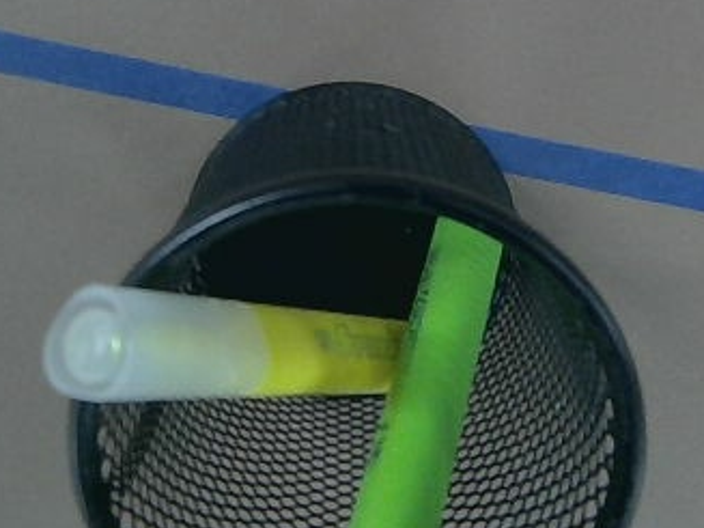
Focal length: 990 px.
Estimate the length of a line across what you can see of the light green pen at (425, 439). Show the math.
Real size ~ 1.5 cm
Edges: (380, 427), (457, 448)
Size in the image = sqrt((457 - 380)**2 + (448 - 427)**2) = 80 px
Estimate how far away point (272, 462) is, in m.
0.216
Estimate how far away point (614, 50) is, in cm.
23.4
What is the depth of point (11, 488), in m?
0.263
